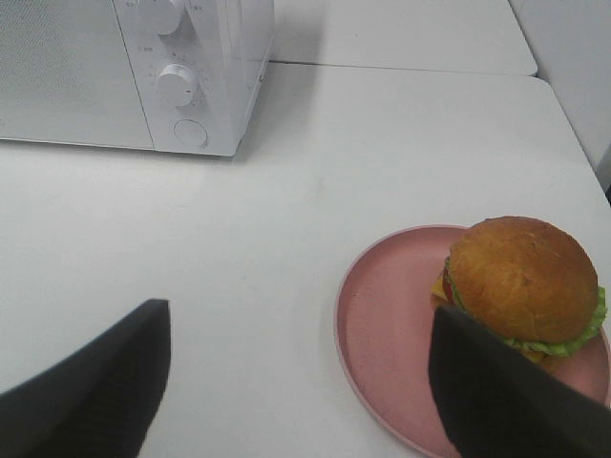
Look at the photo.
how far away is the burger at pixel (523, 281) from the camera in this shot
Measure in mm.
Close to 293 mm.
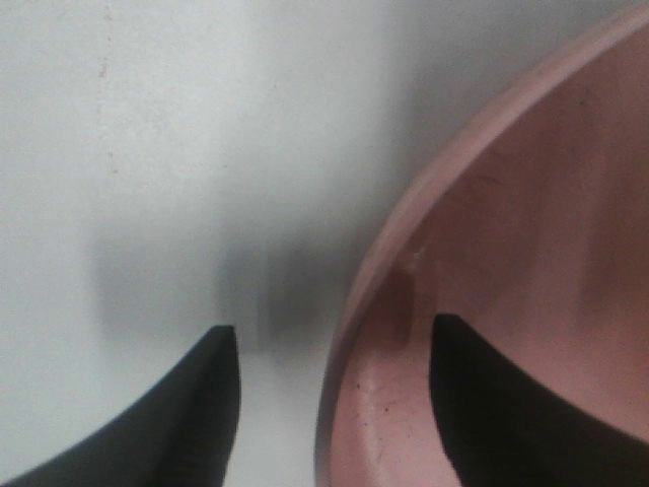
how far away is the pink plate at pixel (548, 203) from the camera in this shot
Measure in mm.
Close to 120 mm.
